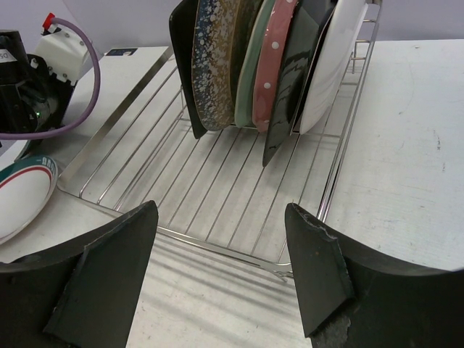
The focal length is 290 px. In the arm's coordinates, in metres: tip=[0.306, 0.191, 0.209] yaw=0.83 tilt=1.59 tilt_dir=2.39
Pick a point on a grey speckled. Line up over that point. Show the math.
Grey speckled: at (216, 14)
Going straight down, the gripper lands at: (280, 311)
Error right in the image: about 0.001 m
Error up in the image: about 0.183 m
Image right, in the arm's axes = (cos(yaw), sin(yaw)) = (cos(0.83), sin(0.83)) = (0.675, 0.738)
Image up, in the arm's axes = (-sin(yaw), cos(yaw)) = (-0.738, 0.675)
Move = error right * image right + error up * image up = 0.001 * (0.675, 0.738) + 0.183 * (-0.738, 0.675) = (-0.134, 0.124) m
Goal = tip + move = (0.306, 0.191) + (-0.134, 0.124) = (0.172, 0.315) m
Distance to move = sqrt((-0.134)^2 + 0.124^2) = 0.183 m
Lined up to begin with (within 0.02 m)? 0.183 >= 0.02, so no
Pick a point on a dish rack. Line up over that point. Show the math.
Dish rack: at (221, 203)
Going straight down, the gripper lands at: (280, 311)
Error right in the image: about -0.066 m
Error up in the image: about 0.144 m
Image right, in the arm's axes = (cos(yaw), sin(yaw)) = (cos(0.83), sin(0.83)) = (0.675, 0.738)
Image up, in the arm's axes = (-sin(yaw), cos(yaw)) = (-0.738, 0.675)
Move = error right * image right + error up * image up = -0.066 * (0.675, 0.738) + 0.144 * (-0.738, 0.675) = (-0.151, 0.048) m
Goal = tip + move = (0.306, 0.191) + (-0.151, 0.048) = (0.155, 0.239) m
Distance to move = sqrt((-0.151)^2 + 0.048^2) = 0.158 m
Lined up to begin with (within 0.02 m)? 0.158 >= 0.02, so no
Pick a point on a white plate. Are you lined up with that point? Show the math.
White plate: at (350, 11)
Going straight down, the gripper lands at: (280, 311)
Error right in the image: about 0.119 m
Error up in the image: about 0.206 m
Image right, in the arm's axes = (cos(yaw), sin(yaw)) = (cos(0.83), sin(0.83)) = (0.675, 0.738)
Image up, in the arm's axes = (-sin(yaw), cos(yaw)) = (-0.738, 0.675)
Move = error right * image right + error up * image up = 0.119 * (0.675, 0.738) + 0.206 * (-0.738, 0.675) = (-0.072, 0.227) m
Goal = tip + move = (0.306, 0.191) + (-0.072, 0.227) = (0.234, 0.418) m
Distance to move = sqrt((-0.072)^2 + 0.227^2) = 0.238 m
Lined up (within 0.02 m)? 0.238 >= 0.02, so no
